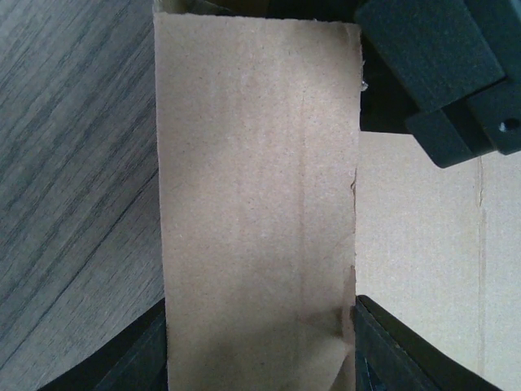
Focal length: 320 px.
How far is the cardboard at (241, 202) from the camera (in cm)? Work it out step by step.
Real span ≈ 4.6 cm
Opposite edges: (160, 202), (353, 202)
Apparent span = 353 − 160 = 193 px
Depth = focal length × real span ÷ apparent span = 320 × 4.6 ÷ 193 = 7.6 cm
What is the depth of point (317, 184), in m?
0.08
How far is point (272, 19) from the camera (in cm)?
7.3
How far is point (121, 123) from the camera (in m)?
0.16
